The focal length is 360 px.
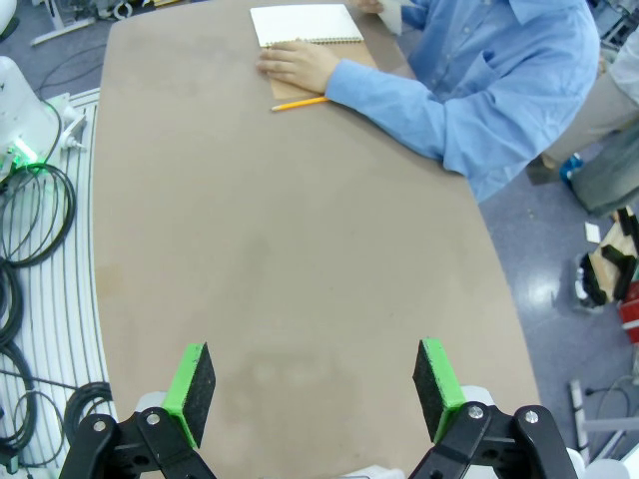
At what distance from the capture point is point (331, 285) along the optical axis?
48.1cm

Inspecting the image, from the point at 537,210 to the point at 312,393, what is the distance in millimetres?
1766

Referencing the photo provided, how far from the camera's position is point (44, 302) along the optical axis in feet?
1.757

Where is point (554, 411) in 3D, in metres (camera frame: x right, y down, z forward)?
(1.130, 0.785, 1.356)

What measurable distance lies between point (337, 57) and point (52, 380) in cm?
79.8

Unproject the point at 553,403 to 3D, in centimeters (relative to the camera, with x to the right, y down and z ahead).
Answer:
(112.4, 74.6, 137.0)

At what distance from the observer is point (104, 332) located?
0.414m

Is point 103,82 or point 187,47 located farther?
point 187,47

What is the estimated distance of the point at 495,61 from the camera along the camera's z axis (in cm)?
51.2

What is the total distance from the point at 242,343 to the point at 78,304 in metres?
0.350

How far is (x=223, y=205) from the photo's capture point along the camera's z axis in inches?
19.52

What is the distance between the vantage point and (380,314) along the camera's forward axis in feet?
1.569

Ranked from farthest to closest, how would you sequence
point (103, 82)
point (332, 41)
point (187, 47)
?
point (332, 41) > point (187, 47) > point (103, 82)

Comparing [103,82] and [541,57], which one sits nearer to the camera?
[541,57]

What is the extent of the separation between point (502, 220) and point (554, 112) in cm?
131.1

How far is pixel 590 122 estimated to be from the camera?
1334 millimetres

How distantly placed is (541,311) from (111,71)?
6.130 ft

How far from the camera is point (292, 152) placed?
1.768ft

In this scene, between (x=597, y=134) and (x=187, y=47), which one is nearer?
(x=187, y=47)

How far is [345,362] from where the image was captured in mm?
451

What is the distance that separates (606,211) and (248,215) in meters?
2.142

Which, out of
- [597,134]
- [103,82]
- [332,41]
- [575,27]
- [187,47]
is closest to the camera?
[575,27]

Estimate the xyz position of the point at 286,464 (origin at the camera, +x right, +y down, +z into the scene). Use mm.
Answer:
(-42, 270, 397)
